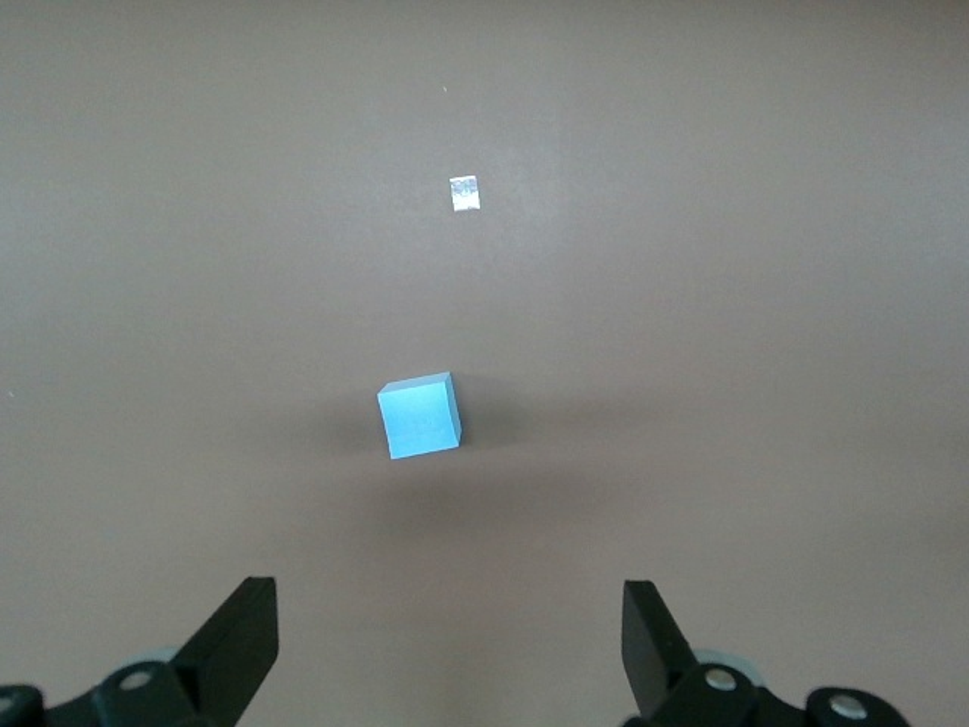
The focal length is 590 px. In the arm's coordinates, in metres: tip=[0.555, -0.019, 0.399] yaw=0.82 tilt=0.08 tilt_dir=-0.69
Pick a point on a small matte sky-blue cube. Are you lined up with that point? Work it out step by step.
Small matte sky-blue cube: at (418, 408)
Where the gripper would land: (476, 364)
Offset right in the picture ≈ -0.050 m
Offset up in the picture ≈ -0.028 m
Picture right, in the arm's axes = (cos(yaw), sin(yaw)) = (cos(0.82), sin(0.82)) = (0.682, 0.731)
Picture up, in the arm's axes = (-sin(yaw), cos(yaw)) = (-0.731, 0.682)
Move = offset right * picture right + offset up * picture up = -0.050 * (0.682, 0.731) + (-0.028) * (-0.731, 0.682) = (-0.014, -0.056) m
New position = tip + move = (0.555, -0.019) + (-0.014, -0.056) = (0.541, -0.075) m
Distance to move = sqrt((-0.014)^2 + (-0.056)^2) = 0.058 m
Lined up (within 0.02 m)? 0.058 >= 0.02, so no
